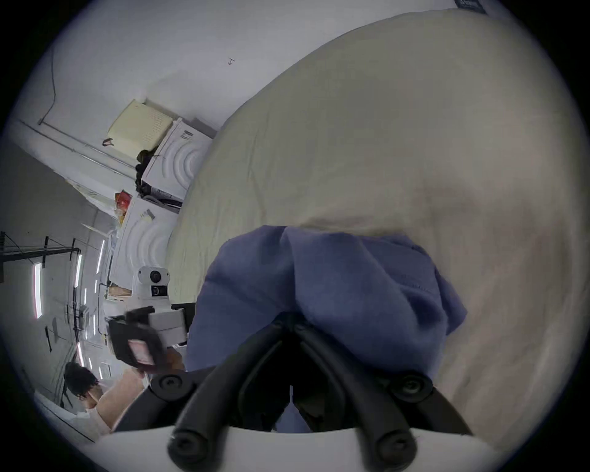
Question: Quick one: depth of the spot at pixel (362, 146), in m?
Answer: 0.147

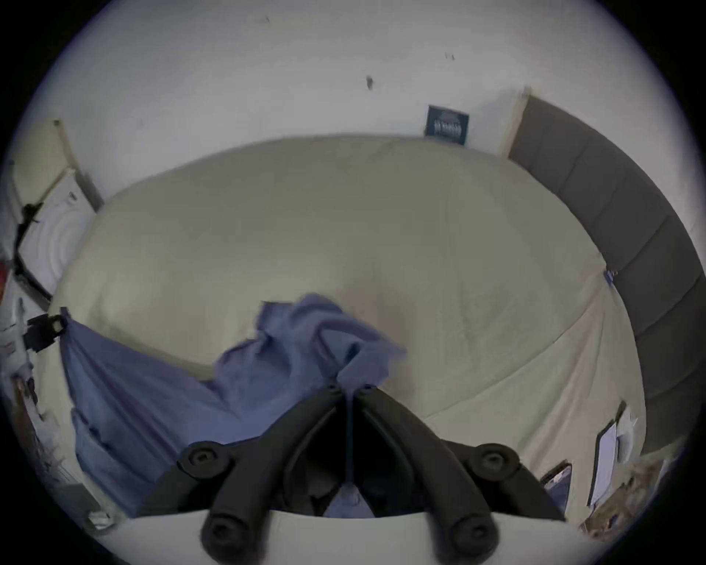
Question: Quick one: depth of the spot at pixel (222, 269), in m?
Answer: 0.264

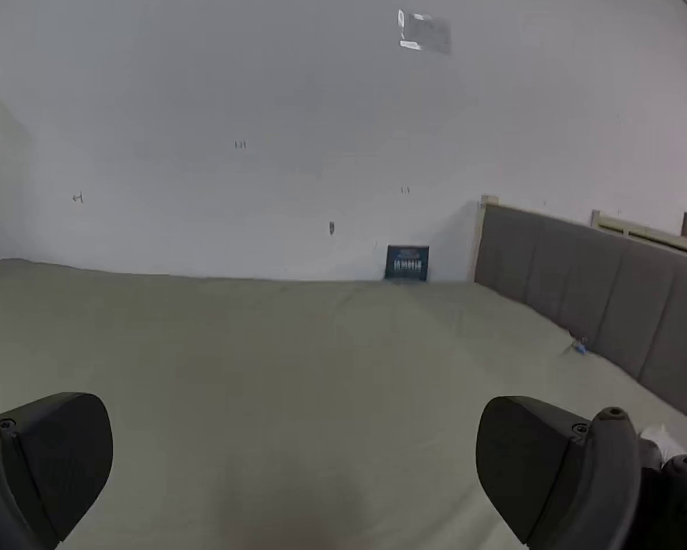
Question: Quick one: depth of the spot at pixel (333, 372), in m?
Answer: 0.622

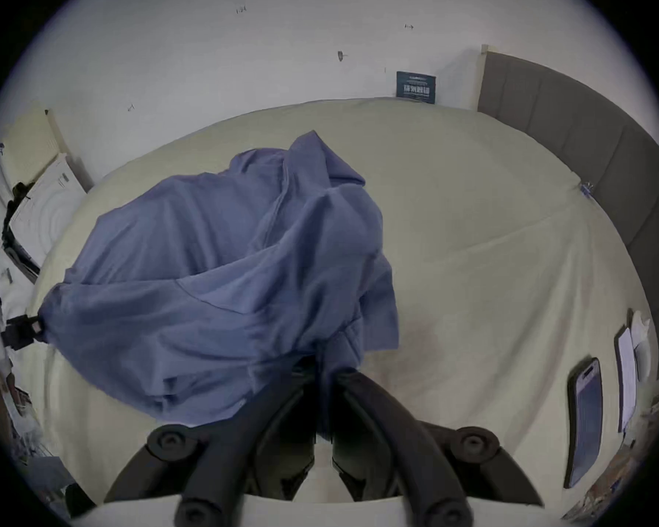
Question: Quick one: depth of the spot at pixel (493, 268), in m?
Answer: 0.160

